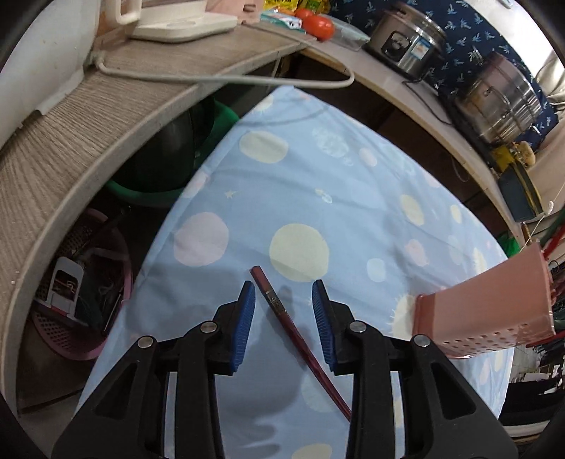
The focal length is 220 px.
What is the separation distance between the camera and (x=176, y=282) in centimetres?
14.0

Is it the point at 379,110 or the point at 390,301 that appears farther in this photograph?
the point at 379,110

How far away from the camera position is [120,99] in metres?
0.116

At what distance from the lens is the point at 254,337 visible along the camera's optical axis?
0.453ft

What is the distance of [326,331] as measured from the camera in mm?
86

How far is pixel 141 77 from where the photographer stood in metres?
0.130

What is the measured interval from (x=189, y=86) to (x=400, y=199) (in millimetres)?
266

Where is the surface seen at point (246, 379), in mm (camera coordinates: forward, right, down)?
(123, -25, 104)

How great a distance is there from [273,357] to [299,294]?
52 mm

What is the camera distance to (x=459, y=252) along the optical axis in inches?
9.80

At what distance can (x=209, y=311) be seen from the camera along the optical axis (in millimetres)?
138

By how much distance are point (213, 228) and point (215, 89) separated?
131 millimetres

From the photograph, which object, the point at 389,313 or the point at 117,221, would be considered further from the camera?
the point at 117,221

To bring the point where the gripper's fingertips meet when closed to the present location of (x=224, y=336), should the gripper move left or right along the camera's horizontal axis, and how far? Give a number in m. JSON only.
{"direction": "left", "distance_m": 0.022}

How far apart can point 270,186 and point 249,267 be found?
0.078 meters

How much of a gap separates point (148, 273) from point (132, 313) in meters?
0.035

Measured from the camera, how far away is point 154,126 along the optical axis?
0.127 m

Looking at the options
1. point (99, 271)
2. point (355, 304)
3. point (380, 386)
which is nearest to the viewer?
point (380, 386)

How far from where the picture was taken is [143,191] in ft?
1.102

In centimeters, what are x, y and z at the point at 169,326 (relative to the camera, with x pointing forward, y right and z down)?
(12.5, -7.8, 6.7)

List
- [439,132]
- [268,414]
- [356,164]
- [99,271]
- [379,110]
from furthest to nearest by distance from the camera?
1. [379,110]
2. [439,132]
3. [99,271]
4. [356,164]
5. [268,414]

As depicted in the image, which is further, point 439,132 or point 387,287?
point 439,132

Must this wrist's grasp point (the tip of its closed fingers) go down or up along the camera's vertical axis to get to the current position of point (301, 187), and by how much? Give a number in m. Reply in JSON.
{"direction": "up", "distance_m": 0.074}

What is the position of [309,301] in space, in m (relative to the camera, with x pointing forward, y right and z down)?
(0.161, 0.021, 0.056)

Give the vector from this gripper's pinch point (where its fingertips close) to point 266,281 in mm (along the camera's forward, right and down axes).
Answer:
(28, -12, 5)

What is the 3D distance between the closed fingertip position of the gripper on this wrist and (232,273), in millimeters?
44

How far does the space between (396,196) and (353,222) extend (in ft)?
0.306
